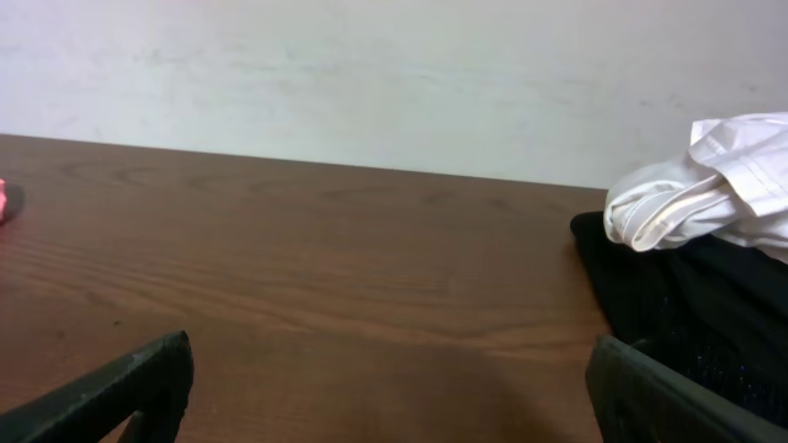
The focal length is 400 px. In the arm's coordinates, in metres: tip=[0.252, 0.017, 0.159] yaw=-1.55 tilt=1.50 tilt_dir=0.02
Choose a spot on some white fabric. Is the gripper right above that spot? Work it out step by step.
White fabric: pixel (715, 191)
Where the gripper would land: below the picture
Gap right in the picture ≈ 0.223 m
Gap up in the picture ≈ 0.183 m
Picture right, in the arm's axes = (cos(yaw), sin(yaw)) = (cos(-1.55), sin(-1.55)) = (0.021, -1.000)
Picture up, in the arm's axes = (-sin(yaw), cos(yaw)) = (1.000, 0.021)
Move = gap right × picture right + gap up × picture up = 0.223 × (0.021, -1.000) + 0.183 × (1.000, 0.021) = (0.188, -0.219) m
Goal = tip + move = (0.252, 0.017) + (0.188, -0.219) = (0.440, -0.202) m
Length of the move = √(0.188² + (-0.219)²) = 0.289 m
Lined up (within 0.02 m)? 0.289 ≥ 0.02, so no
